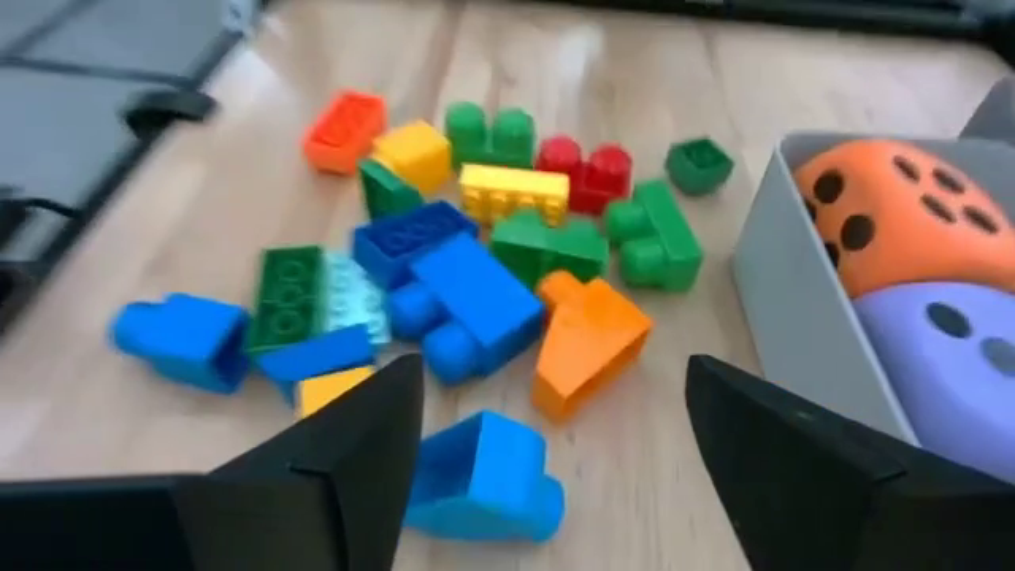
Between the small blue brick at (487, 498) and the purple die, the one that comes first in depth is the small blue brick.
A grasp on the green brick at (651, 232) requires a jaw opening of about 0.042 meters.
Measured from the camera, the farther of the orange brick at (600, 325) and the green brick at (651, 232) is the green brick.
